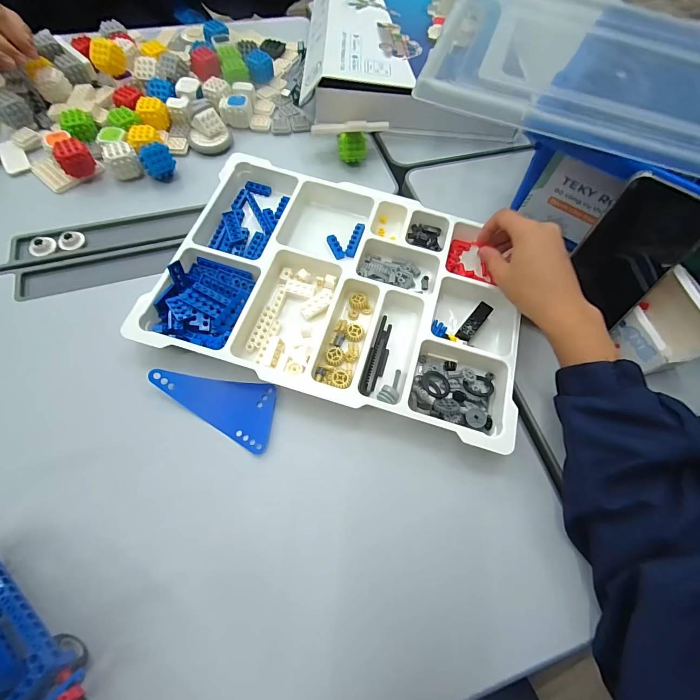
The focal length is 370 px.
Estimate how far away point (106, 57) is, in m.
0.482
